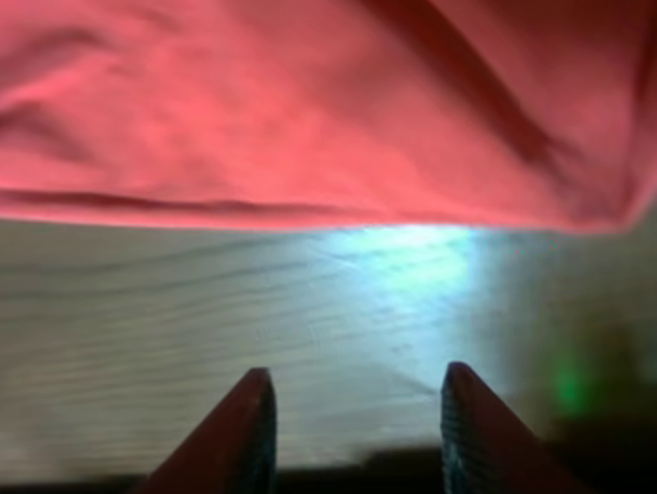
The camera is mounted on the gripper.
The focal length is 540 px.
Question: whats the distance gripper tips -> the red cloth at 244,70
Tell me briefly.
Answer: Straight-line range from the fingertips to the red cloth at 244,70: 8.5 cm.

